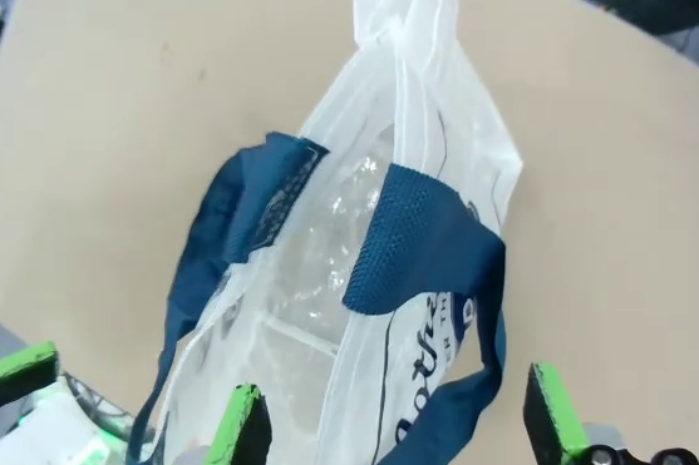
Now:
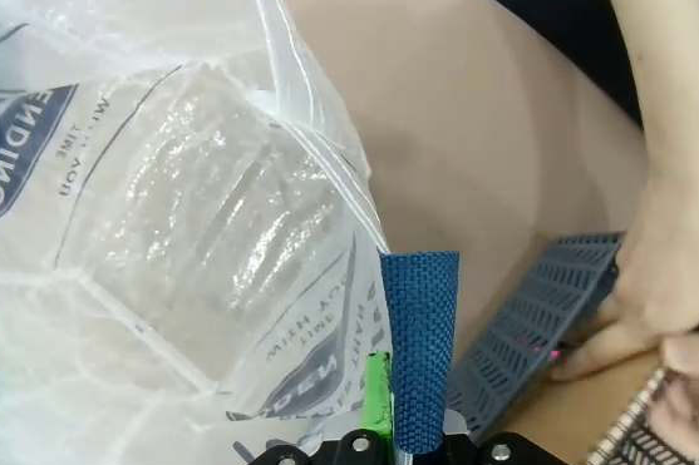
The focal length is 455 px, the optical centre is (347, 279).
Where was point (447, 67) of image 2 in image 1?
[519, 64]
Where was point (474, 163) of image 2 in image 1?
[567, 152]
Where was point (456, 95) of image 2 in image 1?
[534, 91]
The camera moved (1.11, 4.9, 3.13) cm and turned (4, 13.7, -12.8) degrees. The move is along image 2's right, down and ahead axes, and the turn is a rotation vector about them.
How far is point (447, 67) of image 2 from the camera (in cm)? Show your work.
Match in image 1: (519, 64)
Lens distortion: too large to triangulate
Depth ≈ 35.6 cm
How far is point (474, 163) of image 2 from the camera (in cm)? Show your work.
Match in image 1: (567, 152)
Lens distortion: too large to triangulate
Depth ≈ 36.7 cm
